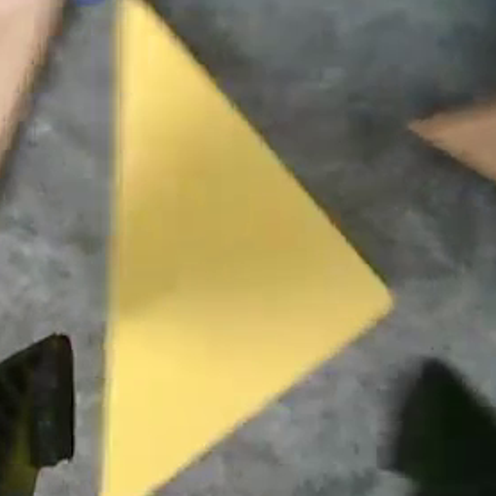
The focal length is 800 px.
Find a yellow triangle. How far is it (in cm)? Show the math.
Position in the image: (236, 288)
Edges: (111, 258), (367, 268)
Size in the image = sqrt((367 - 111)^2 + (268 - 258)^2) = 256 px
True size: about 4.5 cm
Distance = focal length * true size / size in the image = 800 * 4.5 / 256 = 14.1 cm
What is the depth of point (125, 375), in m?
0.146
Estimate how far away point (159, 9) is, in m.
0.131
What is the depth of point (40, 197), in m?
0.141
